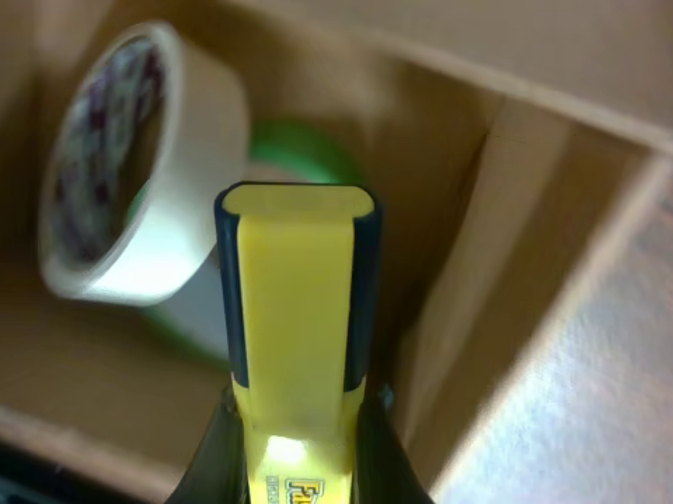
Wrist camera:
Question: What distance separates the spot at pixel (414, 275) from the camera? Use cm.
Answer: 21.1 centimetres

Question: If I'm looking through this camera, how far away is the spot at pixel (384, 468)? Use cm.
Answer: 6.5 centimetres

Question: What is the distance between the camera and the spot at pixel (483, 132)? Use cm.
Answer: 18.2 centimetres

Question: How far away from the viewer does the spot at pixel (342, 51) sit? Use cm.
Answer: 17.2 centimetres

